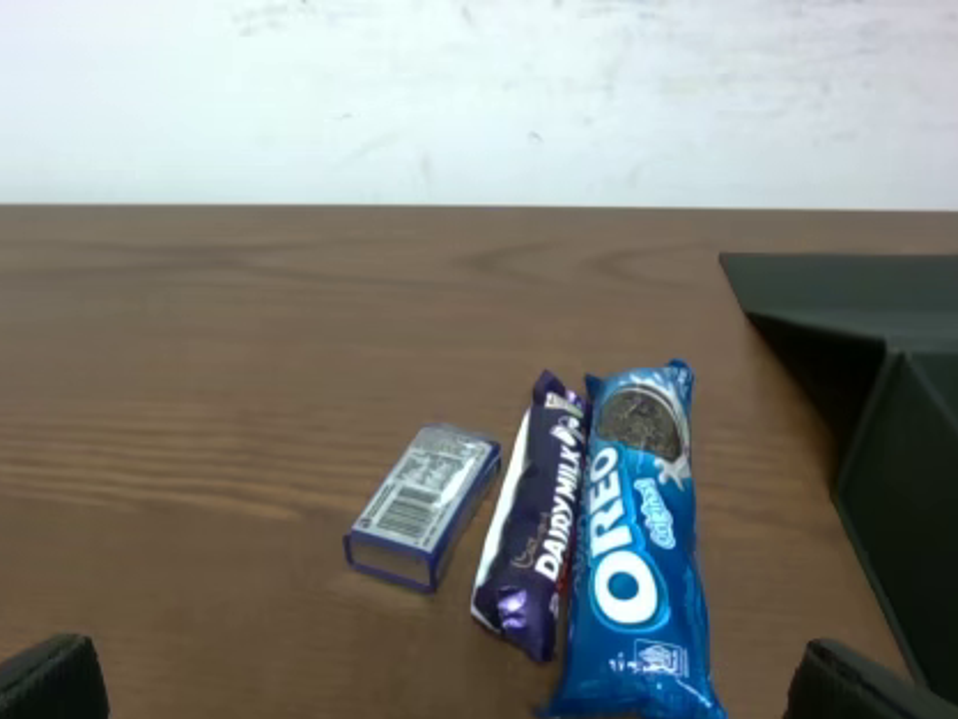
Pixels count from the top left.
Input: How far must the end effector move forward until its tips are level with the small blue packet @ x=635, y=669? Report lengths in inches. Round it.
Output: 4 inches
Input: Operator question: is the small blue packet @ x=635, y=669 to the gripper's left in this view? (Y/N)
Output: N
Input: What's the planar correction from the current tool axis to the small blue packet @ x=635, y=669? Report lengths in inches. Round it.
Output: right: 2 inches, then down: 4 inches
